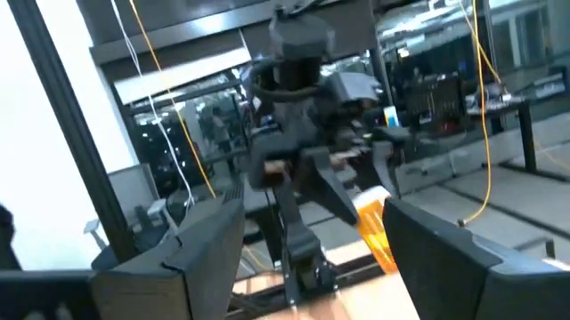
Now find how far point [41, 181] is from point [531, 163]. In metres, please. 4.397 metres
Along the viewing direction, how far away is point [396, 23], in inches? 127.5 inches
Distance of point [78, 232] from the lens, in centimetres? 252.2 centimetres
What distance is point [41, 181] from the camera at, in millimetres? 2285 millimetres
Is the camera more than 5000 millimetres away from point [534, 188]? no
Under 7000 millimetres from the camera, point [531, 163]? yes
